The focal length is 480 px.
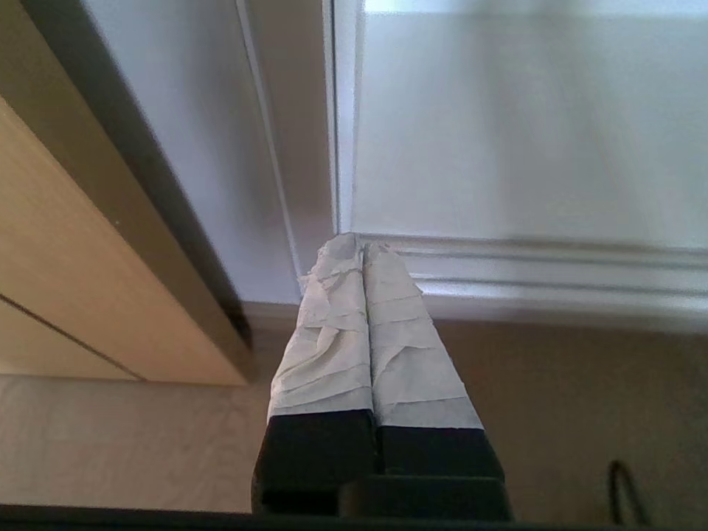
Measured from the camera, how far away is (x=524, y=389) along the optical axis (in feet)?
2.32

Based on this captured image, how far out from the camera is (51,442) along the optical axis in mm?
640

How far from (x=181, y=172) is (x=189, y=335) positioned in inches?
6.51

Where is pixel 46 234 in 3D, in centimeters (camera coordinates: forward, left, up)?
(28.4, 19.2, 1.9)

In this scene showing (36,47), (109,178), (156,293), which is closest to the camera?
(36,47)

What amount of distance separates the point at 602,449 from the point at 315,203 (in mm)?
525

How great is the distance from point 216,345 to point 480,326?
1.374 ft

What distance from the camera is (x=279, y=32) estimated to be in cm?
30.2

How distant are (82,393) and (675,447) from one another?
0.83 metres

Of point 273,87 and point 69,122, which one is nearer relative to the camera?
point 69,122

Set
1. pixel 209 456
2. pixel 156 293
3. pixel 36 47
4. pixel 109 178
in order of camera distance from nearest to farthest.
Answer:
pixel 36 47, pixel 109 178, pixel 156 293, pixel 209 456

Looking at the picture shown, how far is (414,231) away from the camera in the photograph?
29.14 inches

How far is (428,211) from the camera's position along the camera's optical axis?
75.3cm

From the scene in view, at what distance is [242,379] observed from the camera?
0.65 m

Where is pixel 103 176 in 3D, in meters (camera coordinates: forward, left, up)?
(0.264, 0.144, 0.051)

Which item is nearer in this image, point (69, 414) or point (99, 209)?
point (99, 209)

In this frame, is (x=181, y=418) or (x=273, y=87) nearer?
(x=273, y=87)

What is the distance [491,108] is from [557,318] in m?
0.36

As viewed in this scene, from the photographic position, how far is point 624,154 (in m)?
0.80

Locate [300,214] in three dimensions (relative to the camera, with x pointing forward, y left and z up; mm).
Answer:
(489, 55, 52)

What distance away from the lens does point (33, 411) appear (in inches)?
25.80

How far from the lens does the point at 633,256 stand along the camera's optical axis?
0.75m

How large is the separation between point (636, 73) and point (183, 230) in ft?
2.68
